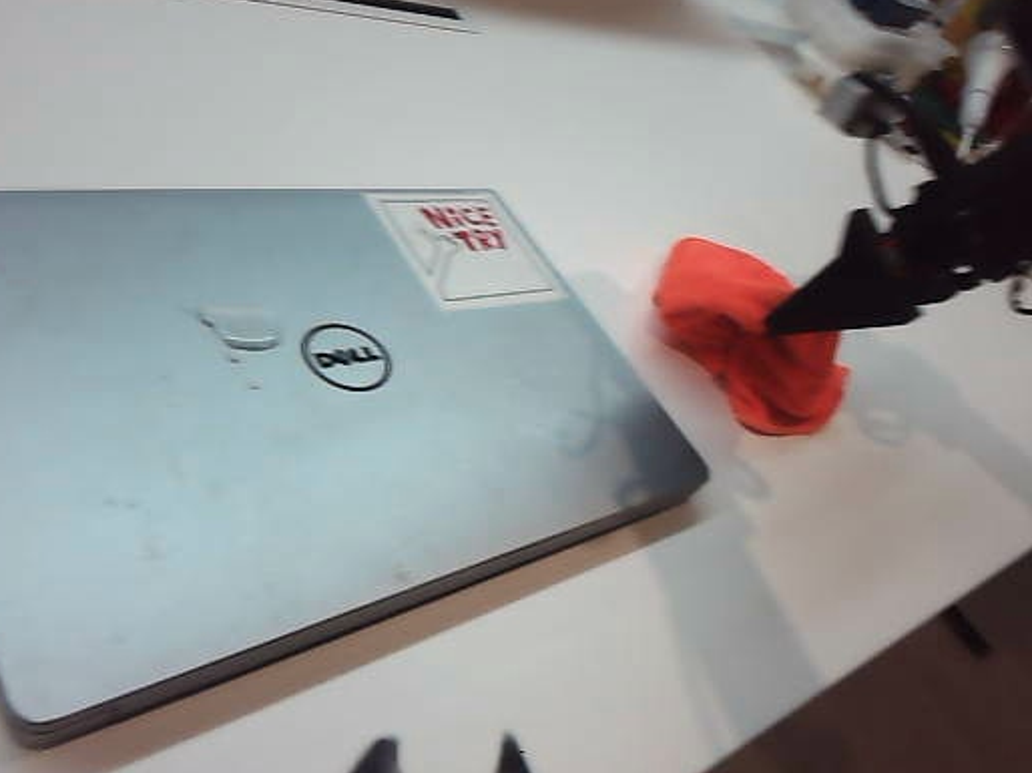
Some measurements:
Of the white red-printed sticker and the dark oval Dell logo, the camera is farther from the white red-printed sticker.
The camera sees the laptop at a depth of 35.3 cm.
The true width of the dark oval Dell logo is 3.9 cm.
